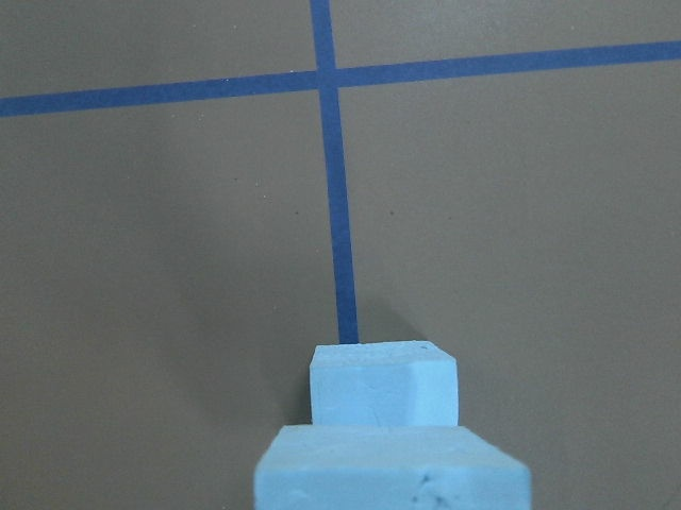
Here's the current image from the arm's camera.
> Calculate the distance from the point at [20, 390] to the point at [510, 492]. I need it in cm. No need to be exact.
Straight line: 24cm.
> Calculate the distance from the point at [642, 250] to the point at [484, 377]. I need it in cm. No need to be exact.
Straight line: 10cm.
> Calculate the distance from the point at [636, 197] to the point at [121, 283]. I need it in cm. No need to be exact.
Straight line: 27cm.
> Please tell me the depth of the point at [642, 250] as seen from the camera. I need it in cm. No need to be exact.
The point at [642, 250] sits about 25cm away.
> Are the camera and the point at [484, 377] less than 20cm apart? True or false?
false
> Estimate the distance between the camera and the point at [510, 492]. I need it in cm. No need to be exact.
It's roughly 12cm from the lens.
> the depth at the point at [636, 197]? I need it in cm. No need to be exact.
About 25cm.
